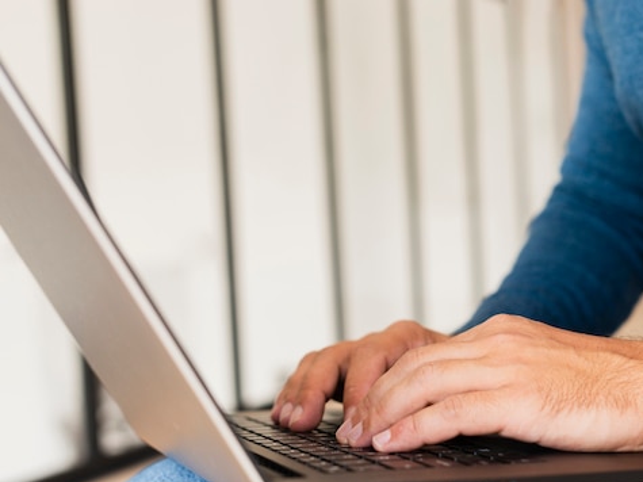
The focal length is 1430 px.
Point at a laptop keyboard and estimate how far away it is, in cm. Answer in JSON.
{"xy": [367, 458], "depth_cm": 69.5}
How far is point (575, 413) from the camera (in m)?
0.713
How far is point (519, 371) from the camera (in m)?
0.728
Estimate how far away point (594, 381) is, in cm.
73.5
